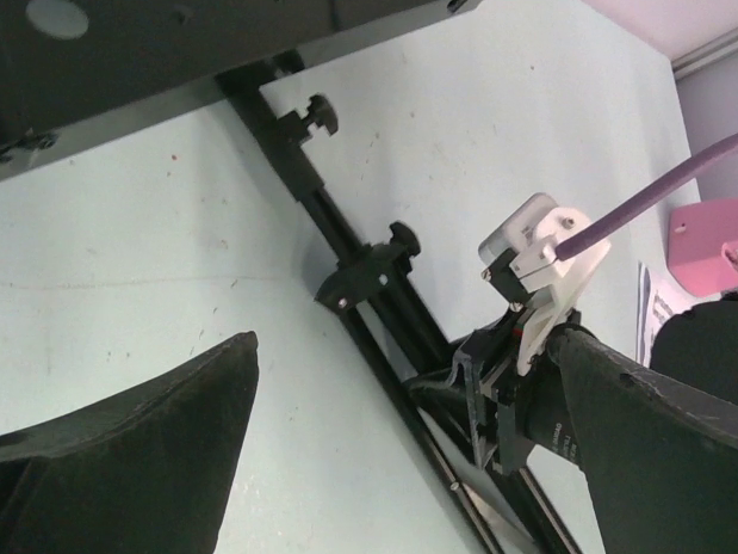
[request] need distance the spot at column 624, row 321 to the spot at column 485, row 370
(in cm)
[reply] 38 cm
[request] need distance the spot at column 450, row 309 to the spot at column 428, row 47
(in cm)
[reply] 24 cm
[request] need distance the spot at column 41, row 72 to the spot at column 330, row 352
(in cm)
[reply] 21 cm
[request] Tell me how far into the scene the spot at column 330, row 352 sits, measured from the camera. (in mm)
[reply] 338 mm
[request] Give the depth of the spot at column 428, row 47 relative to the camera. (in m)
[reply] 0.46 m
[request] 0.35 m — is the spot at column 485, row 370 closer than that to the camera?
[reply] Yes
